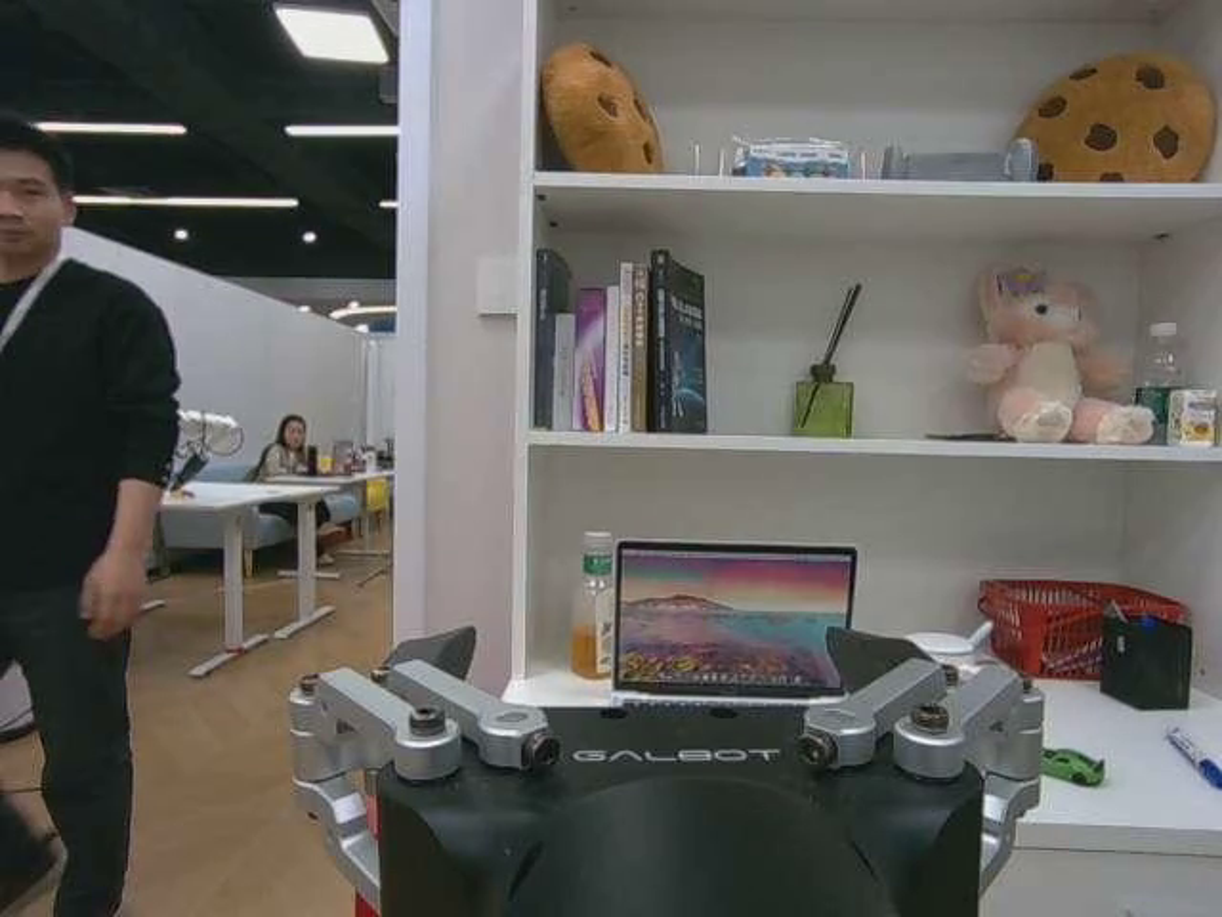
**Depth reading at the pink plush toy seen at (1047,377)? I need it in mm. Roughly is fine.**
approximately 1110 millimetres

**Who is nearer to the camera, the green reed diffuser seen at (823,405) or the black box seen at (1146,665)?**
the black box

